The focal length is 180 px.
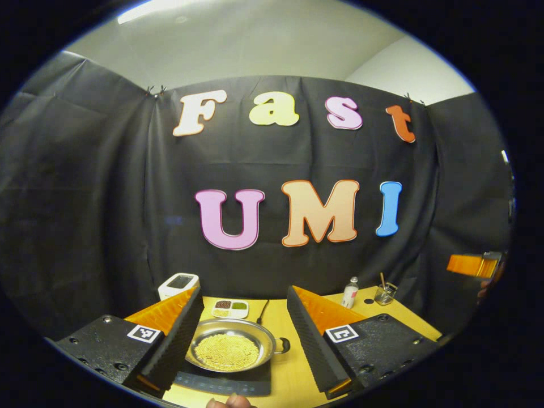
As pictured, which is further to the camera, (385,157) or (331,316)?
(385,157)

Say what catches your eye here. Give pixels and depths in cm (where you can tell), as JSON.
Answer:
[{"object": "bottle", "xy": [349, 292], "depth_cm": 59.8}, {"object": "desk", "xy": [290, 368]}, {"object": "yellow grains", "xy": [226, 353]}, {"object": "divided dish", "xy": [230, 308], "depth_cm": 63.1}, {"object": "toaster", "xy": [177, 284], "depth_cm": 58.2}, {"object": "dark induction cooktop", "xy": [222, 384]}]

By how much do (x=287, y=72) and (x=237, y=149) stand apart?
700 millimetres

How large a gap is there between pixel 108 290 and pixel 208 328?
19.52 inches

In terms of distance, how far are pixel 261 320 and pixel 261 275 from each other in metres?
0.24

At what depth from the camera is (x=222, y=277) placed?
76.2cm

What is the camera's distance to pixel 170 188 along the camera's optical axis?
0.74 meters

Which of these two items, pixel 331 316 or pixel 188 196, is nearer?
pixel 331 316

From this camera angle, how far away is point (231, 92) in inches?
29.05

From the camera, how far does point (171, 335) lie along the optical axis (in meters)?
0.06

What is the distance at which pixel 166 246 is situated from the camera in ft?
2.44

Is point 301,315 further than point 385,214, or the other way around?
point 385,214

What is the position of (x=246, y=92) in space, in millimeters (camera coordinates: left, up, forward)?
(104, 635, 736)

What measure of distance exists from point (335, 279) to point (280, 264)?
0.956 ft

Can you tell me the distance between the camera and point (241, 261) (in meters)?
0.75

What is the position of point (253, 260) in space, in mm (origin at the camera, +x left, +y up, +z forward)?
(75, -282, 750)

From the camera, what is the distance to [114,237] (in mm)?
538

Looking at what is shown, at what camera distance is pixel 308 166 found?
0.72 metres
